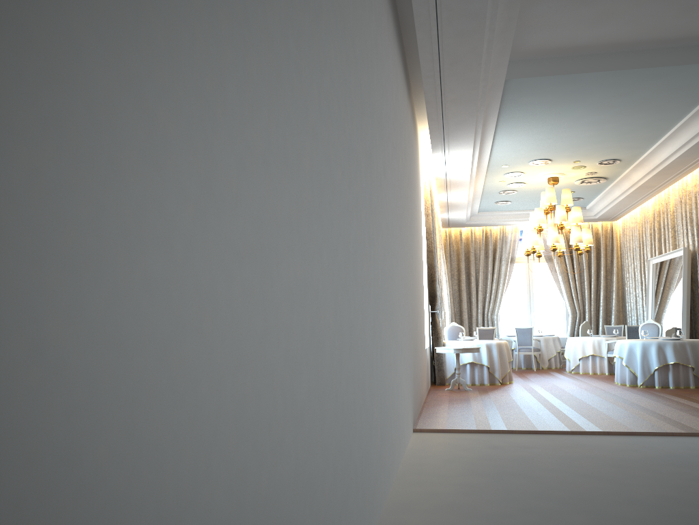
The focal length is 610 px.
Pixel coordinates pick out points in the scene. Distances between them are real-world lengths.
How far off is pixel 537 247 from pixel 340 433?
11.5 meters

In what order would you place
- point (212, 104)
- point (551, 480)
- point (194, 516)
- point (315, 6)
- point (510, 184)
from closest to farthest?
point (194, 516), point (212, 104), point (315, 6), point (551, 480), point (510, 184)

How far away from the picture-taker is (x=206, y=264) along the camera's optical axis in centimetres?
125

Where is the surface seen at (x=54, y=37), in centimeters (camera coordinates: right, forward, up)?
(-38, 79, 29)

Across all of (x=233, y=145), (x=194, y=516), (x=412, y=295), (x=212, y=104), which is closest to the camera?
(x=194, y=516)

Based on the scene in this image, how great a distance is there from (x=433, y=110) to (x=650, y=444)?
483 centimetres

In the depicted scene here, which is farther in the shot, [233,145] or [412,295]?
[412,295]

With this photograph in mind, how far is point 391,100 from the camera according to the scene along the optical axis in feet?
18.1

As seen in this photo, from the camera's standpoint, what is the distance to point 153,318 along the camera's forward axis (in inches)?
40.3

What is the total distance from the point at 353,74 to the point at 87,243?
2.68 meters

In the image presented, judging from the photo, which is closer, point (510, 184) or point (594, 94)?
point (594, 94)

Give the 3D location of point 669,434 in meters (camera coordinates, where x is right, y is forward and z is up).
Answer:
(3.37, 6.39, -1.81)

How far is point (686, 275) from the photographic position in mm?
11842

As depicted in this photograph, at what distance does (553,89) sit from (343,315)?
21.9 feet

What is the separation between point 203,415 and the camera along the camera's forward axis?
1.21 m

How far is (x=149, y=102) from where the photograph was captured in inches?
40.7

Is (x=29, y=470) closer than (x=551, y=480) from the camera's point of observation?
Yes

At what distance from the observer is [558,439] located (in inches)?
246

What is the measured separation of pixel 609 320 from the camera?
17.3 meters

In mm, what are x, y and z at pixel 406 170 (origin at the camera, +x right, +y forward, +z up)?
(671, 7125, 1081)

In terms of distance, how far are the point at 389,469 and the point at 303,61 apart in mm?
3187

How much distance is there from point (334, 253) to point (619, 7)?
18.6 ft

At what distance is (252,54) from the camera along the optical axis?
159 centimetres
